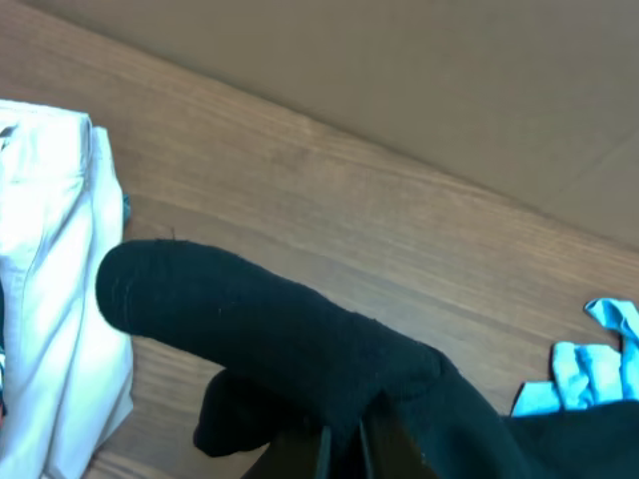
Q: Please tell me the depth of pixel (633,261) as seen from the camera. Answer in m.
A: 0.499 m
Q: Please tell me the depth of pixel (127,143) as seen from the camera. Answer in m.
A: 0.443 m
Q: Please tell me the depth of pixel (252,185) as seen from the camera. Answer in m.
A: 0.447 m
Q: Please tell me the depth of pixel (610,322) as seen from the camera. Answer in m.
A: 0.449 m
